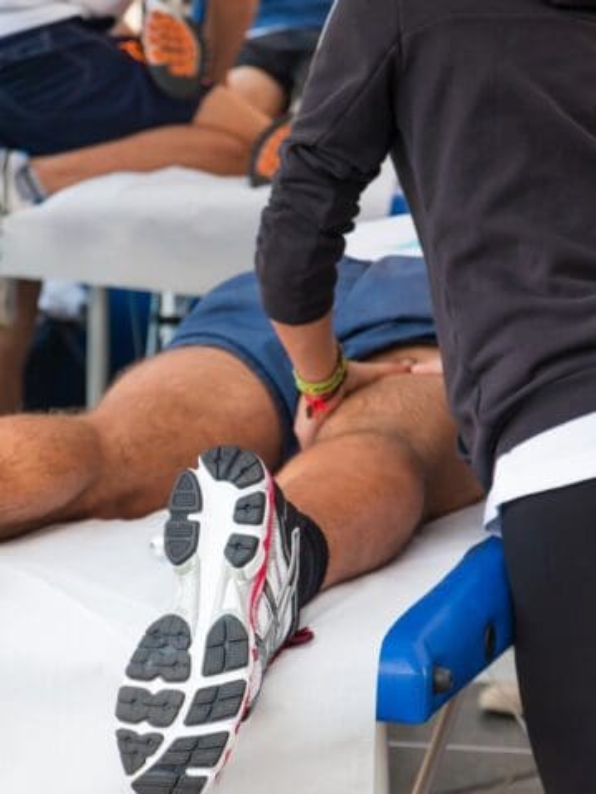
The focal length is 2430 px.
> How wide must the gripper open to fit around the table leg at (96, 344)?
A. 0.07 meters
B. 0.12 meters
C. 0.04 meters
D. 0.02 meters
C.
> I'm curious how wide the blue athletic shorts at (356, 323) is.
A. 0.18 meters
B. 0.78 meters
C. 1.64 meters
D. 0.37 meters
D.
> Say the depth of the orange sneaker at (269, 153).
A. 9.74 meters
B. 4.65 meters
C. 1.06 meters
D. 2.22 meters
B.
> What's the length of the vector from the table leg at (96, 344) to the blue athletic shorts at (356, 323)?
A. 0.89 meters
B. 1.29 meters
B.
